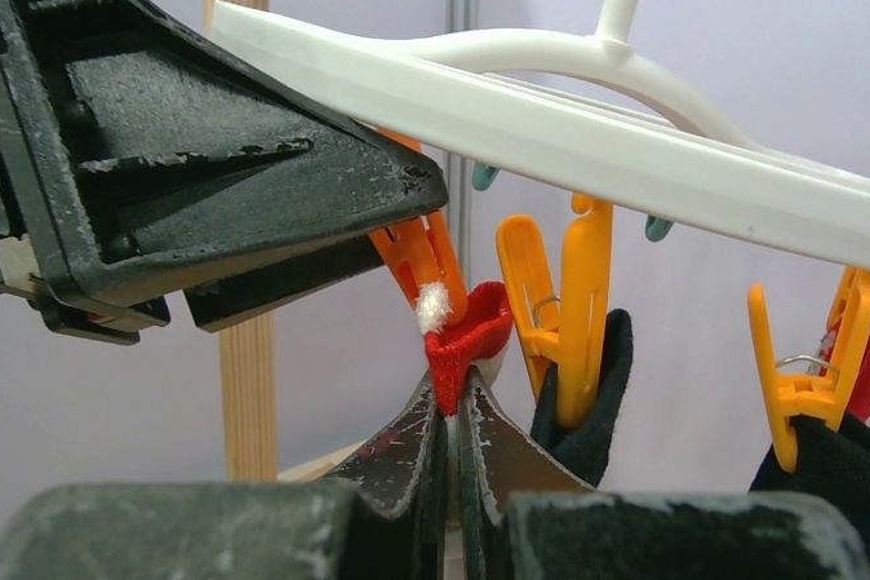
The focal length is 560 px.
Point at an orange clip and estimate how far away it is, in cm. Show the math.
Pixel: (412, 244)
Edge pixels: (397, 282), (457, 263)
Span in pixels = √((457 - 397)² + (282 - 263)²) = 63 px
True span ≈ 1.7 cm
Distance from the camera = focal length × true span / span in pixels = 560 × 1.7 / 63 = 15.1 cm
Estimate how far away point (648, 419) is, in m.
0.646
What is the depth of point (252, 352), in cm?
50.2
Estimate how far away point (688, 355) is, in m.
0.596
